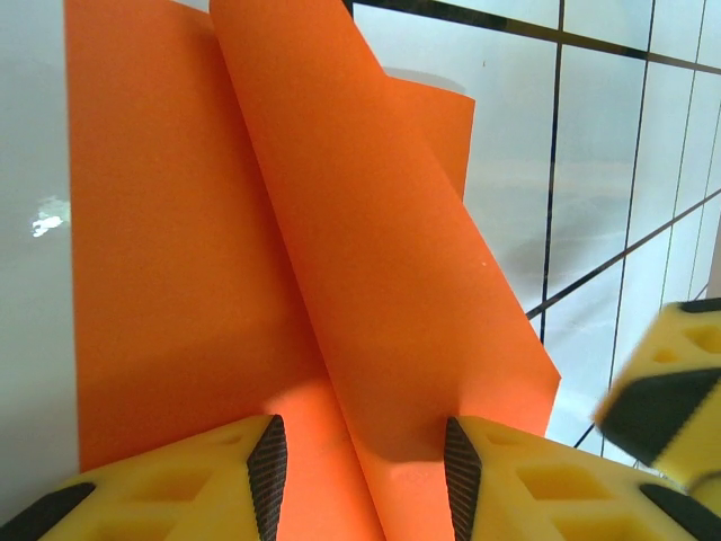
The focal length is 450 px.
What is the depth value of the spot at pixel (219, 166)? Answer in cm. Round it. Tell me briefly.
Close to 8 cm.
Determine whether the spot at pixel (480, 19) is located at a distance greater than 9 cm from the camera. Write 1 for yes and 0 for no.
1
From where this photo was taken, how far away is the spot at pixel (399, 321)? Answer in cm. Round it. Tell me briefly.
The spot at pixel (399, 321) sits about 9 cm away.
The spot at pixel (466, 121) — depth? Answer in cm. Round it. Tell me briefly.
Close to 12 cm.
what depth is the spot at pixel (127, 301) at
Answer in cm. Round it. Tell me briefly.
Approximately 7 cm.
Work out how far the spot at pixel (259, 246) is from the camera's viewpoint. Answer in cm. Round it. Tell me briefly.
The depth is 8 cm.
